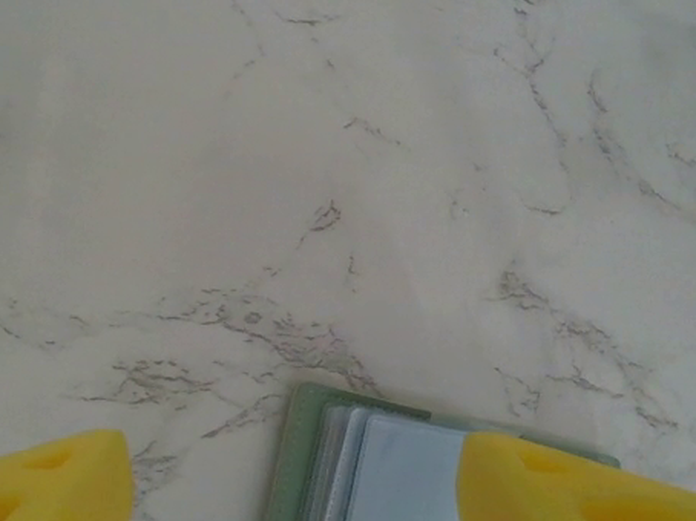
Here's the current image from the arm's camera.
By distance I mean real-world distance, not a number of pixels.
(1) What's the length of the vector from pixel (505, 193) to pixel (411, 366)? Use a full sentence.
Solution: The distance from pixel (505, 193) to pixel (411, 366) is 3.3 in.
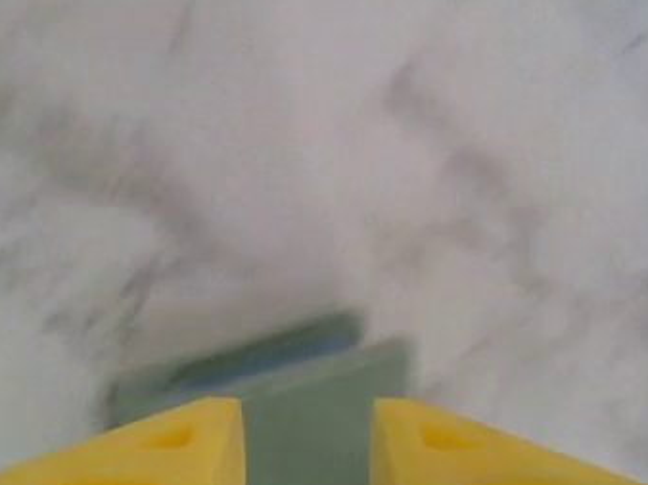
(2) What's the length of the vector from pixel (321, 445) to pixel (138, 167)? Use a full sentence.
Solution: The distance from pixel (321, 445) to pixel (138, 167) is 3.0 in.
